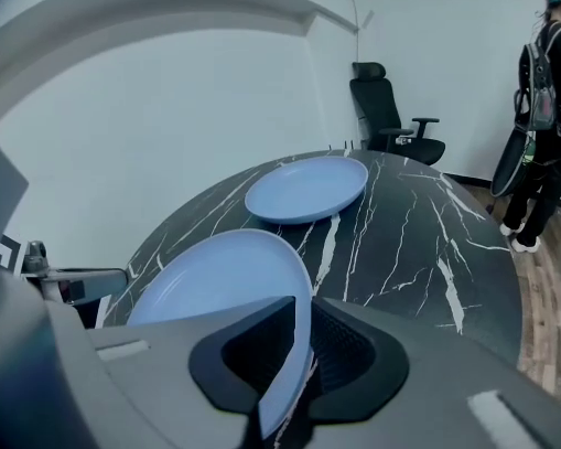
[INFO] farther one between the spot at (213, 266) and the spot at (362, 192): spot at (362, 192)
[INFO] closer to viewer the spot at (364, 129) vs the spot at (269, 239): spot at (269, 239)
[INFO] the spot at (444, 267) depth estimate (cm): 12.2
